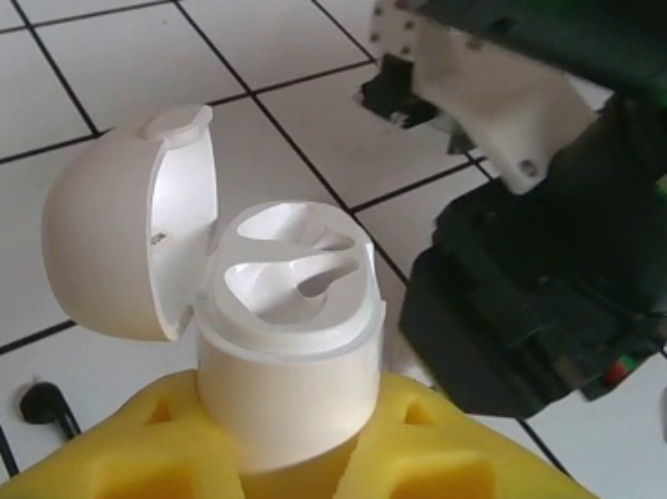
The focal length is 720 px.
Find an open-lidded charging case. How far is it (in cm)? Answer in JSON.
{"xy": [277, 289], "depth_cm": 8.3}
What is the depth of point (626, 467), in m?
0.315
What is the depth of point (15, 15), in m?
0.441
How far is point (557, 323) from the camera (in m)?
0.194
